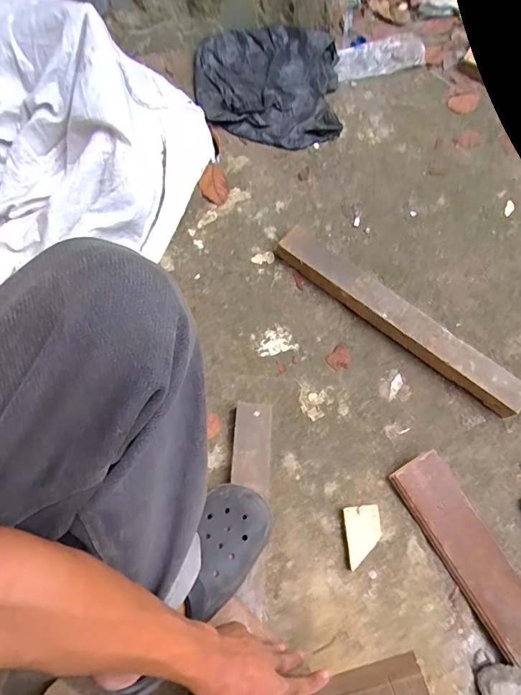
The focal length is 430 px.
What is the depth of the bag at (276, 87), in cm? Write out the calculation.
Endpoints: (193, 85), (337, 85)
True span ≈ 32.7 cm
Apparent span = 337 − 193 = 144 px
Distance from the camera = focal length × true span / apparent span = 430 × 32.7 / 144 = 97.6 cm
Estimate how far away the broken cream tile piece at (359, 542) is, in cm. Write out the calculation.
Endpoints: (345, 507), (354, 571)
True span ≈ 9.8 cm
Apparent span = √((354 − 345)² + (571 − 507)²) = 65 px
Distance from the camera = focal length × true span / apparent span = 430 × 9.8 / 65 = 64.8 cm
